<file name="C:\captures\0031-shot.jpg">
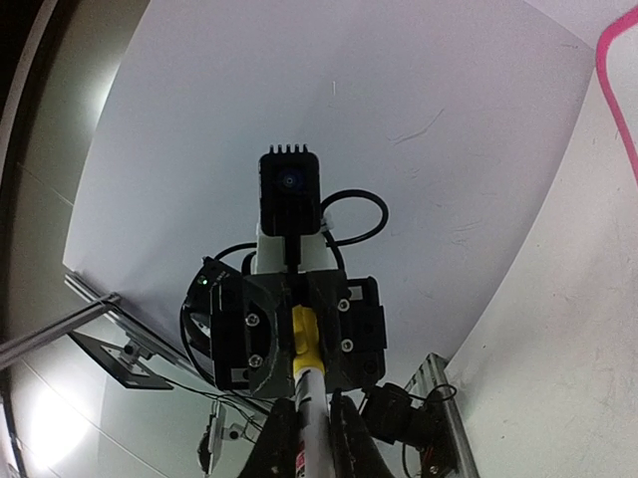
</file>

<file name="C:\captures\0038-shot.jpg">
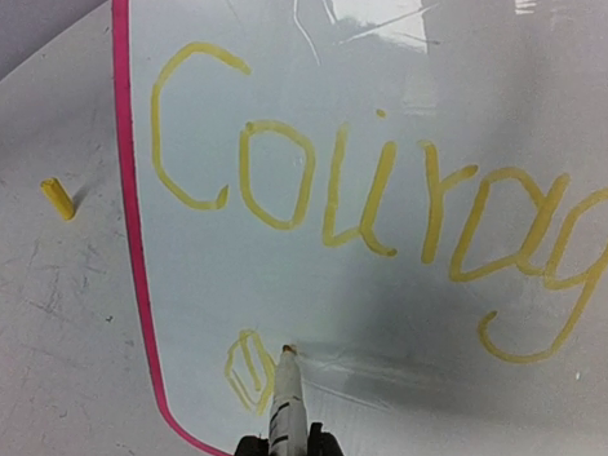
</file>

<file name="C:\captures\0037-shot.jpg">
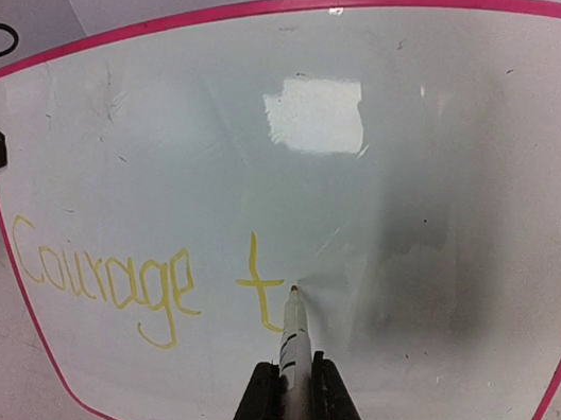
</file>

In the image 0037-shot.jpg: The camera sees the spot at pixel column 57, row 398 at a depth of 304 millimeters.
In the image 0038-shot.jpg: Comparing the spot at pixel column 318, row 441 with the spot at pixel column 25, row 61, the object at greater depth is the spot at pixel column 25, row 61.
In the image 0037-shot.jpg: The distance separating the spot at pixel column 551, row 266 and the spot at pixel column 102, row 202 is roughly 210 millimeters.
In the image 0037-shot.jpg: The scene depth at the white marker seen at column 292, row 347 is 104 millimeters.
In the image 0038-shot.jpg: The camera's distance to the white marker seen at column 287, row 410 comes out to 101 millimeters.
